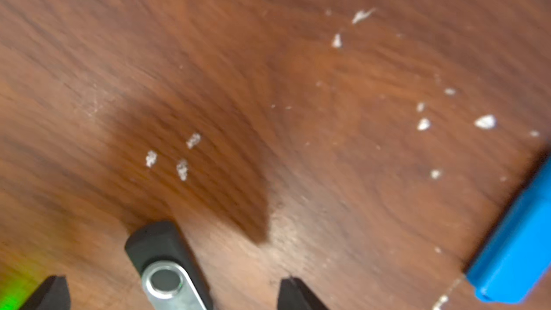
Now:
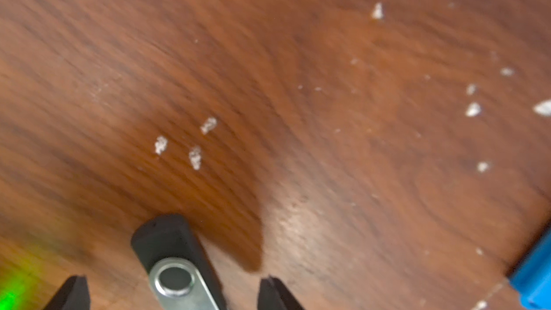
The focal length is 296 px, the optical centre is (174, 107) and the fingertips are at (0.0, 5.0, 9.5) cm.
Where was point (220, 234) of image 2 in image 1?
[206, 238]
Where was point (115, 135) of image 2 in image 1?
[109, 150]
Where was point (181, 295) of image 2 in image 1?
[171, 295]
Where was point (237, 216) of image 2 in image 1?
[220, 221]
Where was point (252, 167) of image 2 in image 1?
[233, 178]
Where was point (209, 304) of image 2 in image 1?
[197, 303]
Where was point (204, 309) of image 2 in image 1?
[192, 308]
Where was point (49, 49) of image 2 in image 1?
[51, 74]
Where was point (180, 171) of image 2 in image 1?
[169, 181]
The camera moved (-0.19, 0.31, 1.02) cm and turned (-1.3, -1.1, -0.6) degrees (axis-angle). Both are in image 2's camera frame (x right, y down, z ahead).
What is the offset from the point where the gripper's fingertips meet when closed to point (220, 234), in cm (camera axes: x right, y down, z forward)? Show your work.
In image 1: (206, 238)
Lens distortion: small
With the camera's turn undone = (206, 238) rotated by (1.3, 1.1, 0.6) degrees = (210, 231)
Disparity in x = 210 - 220 = -10 px
Pixels from centre = 210 - 174 = 36 px
Depth = (focal length · move right - pixels from centre · move ahead) / disparity = (296 · (-0.19) - 36 · 1.02) / (-10) = (-56.24 - 36.72) / (-10) = -92.96 / (-10) = 9.3 cm
Right of the camera ≈ 1.4 cm
Down from the camera ≈ 3.7 cm
From the fingertips = (right, down, depth) - fingertips = (1.4, 3.7, 9.3) - (0.0, 5.0, 9.5) = (1.4, -1.3, -0.2) cm
Between the fingers? maybe
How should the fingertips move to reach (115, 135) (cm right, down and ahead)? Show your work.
In image 1: (109, 150)
Lens distortion: small
With the camera's turn undone = (109, 150) rotated by (1.3, 1.1, 0.6) degrees = (115, 142)
Disparity in y = 142 - 135 = 7 px, too small to triangulate
Depth by eye ≈ 8.6 cm
Right of the camera = (x - centre x) · depth / focal length = (115 - 174) · 8.6 / 296 = -1.7 cm
Down from the camera = (y - centre y) · depth / focal length = (135 - 107) · 8.6 / 296 = 0.8 cm
From the fingertips = (right, down, depth) - fingertips = (-1.7, 0.8, 8.6) - (0.0, 5.0, 9.5) = (-1.7, -4.2, -0.9) cm
Between the fingers? no
